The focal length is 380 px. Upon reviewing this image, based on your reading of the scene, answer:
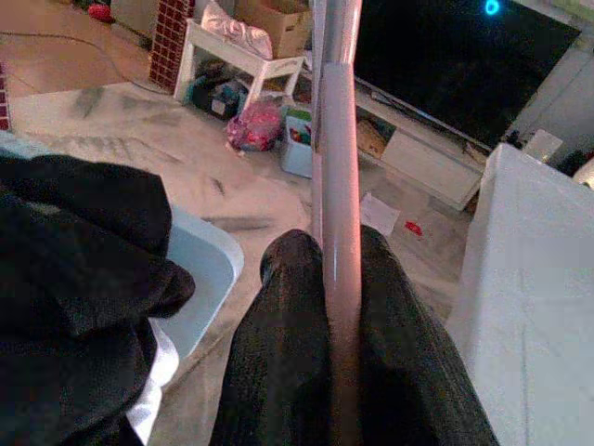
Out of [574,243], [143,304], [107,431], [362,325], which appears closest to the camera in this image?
[362,325]

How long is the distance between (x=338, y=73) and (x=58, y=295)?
8.18 inches

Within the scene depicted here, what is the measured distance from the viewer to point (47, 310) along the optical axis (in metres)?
0.21

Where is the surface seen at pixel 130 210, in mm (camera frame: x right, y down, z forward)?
(-141, -6, 322)

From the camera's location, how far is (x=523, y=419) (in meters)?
0.18

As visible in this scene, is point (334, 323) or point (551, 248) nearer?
point (334, 323)

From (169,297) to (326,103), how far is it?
230 millimetres

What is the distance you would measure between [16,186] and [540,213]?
0.56m

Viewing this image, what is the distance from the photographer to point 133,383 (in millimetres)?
230

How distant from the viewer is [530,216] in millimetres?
446

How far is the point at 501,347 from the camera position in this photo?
230mm

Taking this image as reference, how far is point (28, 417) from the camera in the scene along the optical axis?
0.543 feet

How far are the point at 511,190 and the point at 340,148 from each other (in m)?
0.51

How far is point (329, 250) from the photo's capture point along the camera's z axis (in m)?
0.07

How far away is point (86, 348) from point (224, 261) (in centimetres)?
14.9

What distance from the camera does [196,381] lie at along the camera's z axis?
0.91m

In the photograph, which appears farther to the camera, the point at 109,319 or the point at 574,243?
the point at 574,243

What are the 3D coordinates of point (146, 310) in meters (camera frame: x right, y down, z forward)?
(-0.102, 0.064, 0.258)

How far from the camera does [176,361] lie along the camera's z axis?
1.127 ft

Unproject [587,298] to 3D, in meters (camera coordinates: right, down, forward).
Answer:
(0.255, 0.071, 0.324)

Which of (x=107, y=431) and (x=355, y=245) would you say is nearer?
(x=355, y=245)

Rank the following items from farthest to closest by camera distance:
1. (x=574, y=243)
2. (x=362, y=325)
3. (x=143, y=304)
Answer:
(x=574, y=243)
(x=143, y=304)
(x=362, y=325)
